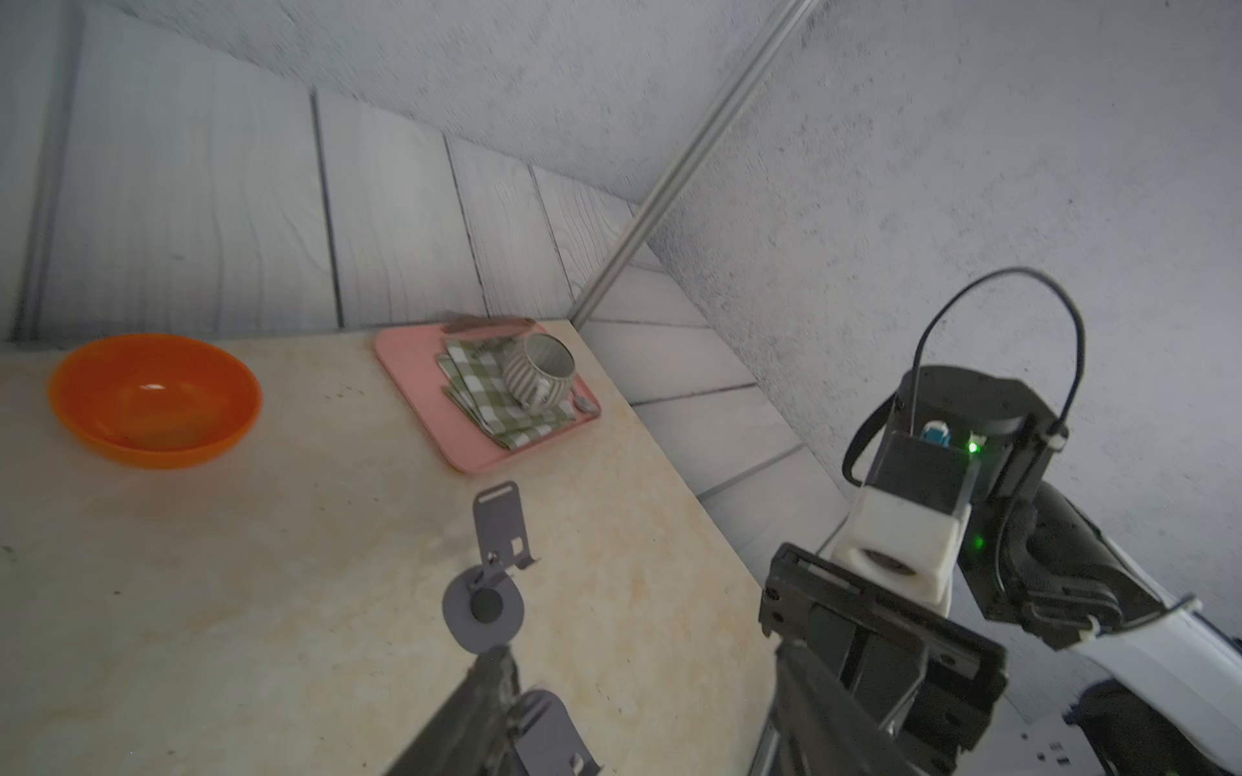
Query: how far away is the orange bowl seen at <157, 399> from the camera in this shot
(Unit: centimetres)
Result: 35.6 cm.
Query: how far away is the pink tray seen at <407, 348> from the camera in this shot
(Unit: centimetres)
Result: 57.2 cm.
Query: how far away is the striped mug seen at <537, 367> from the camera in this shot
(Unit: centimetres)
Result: 59.1 cm.
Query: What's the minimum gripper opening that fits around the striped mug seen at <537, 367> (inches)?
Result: 4.3 in.
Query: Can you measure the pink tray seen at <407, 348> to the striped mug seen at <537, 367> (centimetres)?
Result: 16.9 cm.
